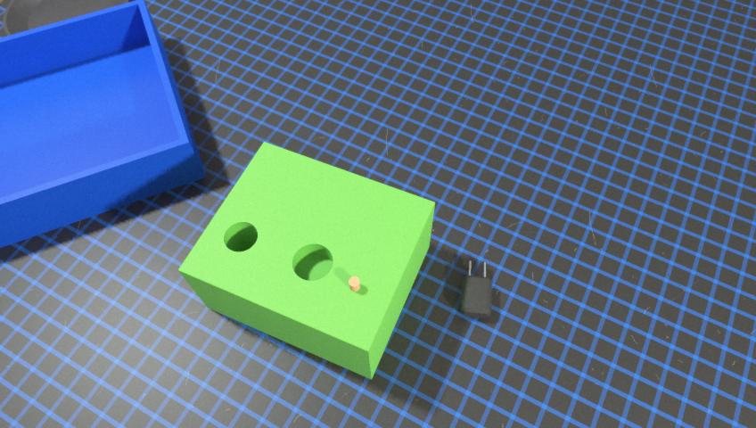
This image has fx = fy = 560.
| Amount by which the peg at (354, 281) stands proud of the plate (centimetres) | 0.9 |
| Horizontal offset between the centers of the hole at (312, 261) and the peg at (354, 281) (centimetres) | 3.7 |
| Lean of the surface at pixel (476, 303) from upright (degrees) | 89 |
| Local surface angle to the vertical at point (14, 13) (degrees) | 60 |
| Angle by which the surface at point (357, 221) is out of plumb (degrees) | 90 |
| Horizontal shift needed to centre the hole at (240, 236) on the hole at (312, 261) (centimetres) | 6.0 |
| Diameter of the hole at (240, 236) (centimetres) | 2.6 |
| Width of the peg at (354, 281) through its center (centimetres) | 0.8 |
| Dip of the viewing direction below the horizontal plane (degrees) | 60 |
